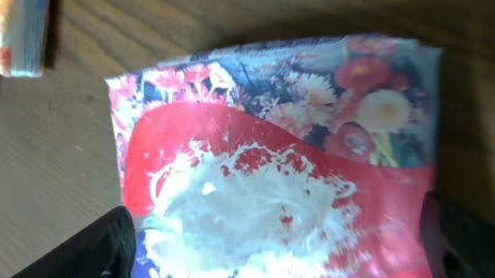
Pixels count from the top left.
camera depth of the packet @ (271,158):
10.9 centimeters
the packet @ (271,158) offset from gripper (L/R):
Right: 0.1 centimeters
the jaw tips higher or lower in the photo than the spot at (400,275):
Higher
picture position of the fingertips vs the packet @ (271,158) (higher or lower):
Lower
